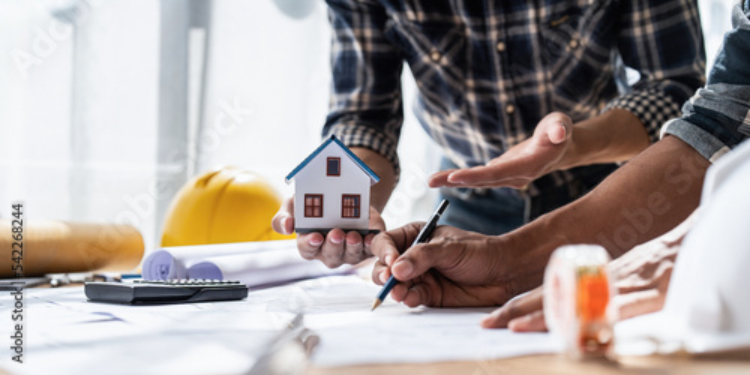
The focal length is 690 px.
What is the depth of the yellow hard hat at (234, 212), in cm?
138.7
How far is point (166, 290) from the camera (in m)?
0.890
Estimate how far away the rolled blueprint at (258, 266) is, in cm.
108.3
